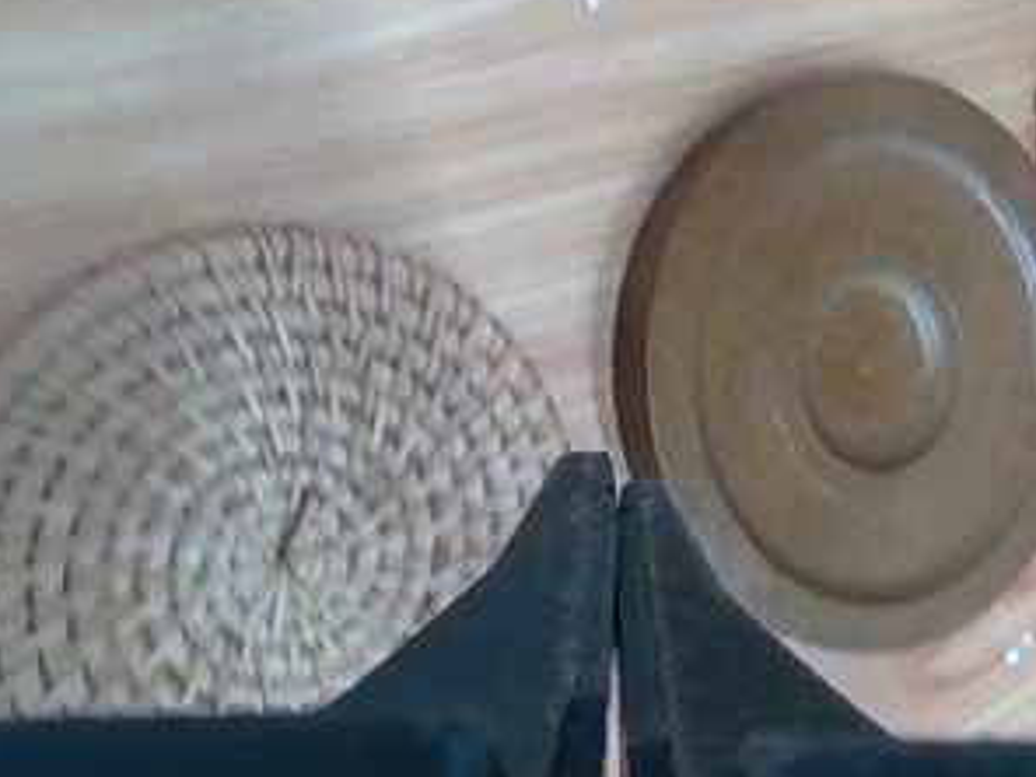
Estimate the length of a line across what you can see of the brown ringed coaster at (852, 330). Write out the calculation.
Physical span ≈ 10.5 cm
Edge pixels: (854, 78), (854, 645)
Span in pixels = 645 − 78 = 567 px
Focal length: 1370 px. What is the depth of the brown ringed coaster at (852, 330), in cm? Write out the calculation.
Depth = focal length × physical span / span in pixels = 1370 × 10.5 / 567 = 25.4 cm
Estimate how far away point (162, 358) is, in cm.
19.7
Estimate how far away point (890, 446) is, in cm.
26.3
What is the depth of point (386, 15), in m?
0.220
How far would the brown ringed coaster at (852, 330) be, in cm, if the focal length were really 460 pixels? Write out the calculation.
Depth = focal length × physical span / span in pixels = 460 × 10.5 / 567 = 8.5 cm
